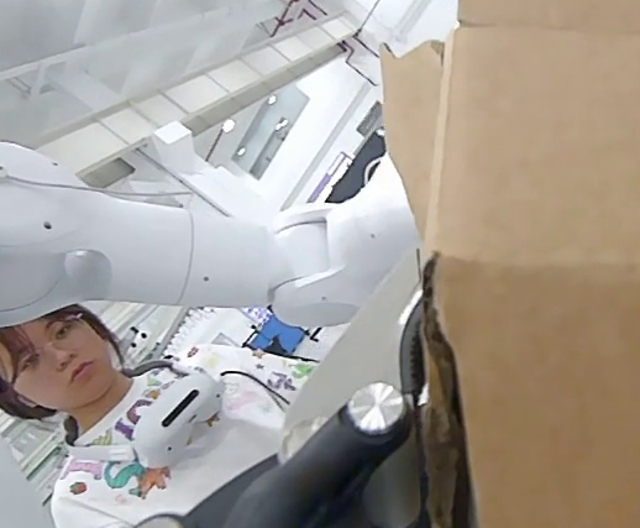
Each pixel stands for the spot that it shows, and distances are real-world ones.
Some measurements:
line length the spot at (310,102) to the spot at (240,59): 33.8 inches.
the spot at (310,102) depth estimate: 213.9 inches.
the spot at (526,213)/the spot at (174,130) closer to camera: The spot at (526,213).
